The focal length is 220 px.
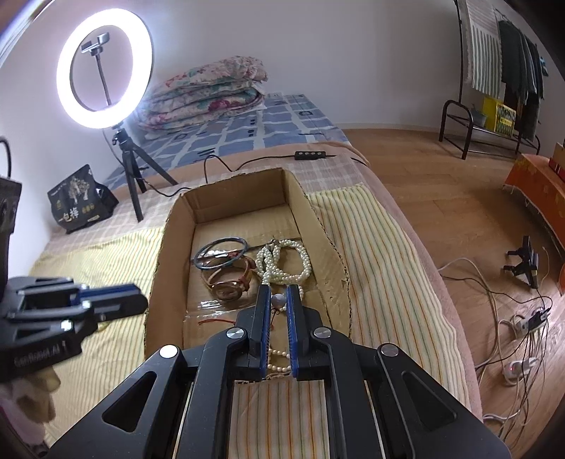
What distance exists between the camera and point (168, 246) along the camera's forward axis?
0.785ft

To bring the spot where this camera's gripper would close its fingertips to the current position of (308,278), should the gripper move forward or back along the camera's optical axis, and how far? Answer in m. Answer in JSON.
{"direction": "forward", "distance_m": 0.106}

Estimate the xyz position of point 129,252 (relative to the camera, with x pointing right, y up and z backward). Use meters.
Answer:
(-0.262, -0.031, -0.318)

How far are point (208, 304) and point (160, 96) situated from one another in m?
1.121

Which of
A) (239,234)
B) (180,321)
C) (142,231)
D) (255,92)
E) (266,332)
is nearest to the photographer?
(266,332)

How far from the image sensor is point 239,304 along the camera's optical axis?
22.4cm

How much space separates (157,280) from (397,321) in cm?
24.9

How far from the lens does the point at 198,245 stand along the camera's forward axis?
0.299 metres

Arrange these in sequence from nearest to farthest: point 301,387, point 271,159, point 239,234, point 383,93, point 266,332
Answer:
point 266,332 → point 301,387 → point 239,234 → point 271,159 → point 383,93

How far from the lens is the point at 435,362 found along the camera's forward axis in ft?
0.469

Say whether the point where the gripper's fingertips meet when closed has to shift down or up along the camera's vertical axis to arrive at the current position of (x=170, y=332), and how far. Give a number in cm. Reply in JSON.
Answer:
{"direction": "down", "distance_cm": 6.1}

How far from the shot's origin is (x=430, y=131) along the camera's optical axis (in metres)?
1.405

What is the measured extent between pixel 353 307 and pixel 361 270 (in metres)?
0.047

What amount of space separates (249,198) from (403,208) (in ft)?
2.393

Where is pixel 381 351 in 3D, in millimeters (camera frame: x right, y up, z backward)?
(38, -43, -65)

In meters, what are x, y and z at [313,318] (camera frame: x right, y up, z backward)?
(0.016, -0.038, -0.092)

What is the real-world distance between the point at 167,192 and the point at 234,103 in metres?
0.751

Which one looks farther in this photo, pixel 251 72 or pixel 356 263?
pixel 251 72

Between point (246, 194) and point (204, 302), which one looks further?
point (246, 194)

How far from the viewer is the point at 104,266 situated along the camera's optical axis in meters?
0.304

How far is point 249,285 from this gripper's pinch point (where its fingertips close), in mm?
113

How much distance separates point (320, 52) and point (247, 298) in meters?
1.586

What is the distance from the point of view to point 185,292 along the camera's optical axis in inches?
9.58

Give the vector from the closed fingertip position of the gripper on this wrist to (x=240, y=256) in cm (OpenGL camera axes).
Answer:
(-4.4, 1.2, -11.7)

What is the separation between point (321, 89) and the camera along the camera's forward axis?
127.6cm

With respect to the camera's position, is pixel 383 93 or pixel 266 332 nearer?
pixel 266 332

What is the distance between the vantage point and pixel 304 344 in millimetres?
74
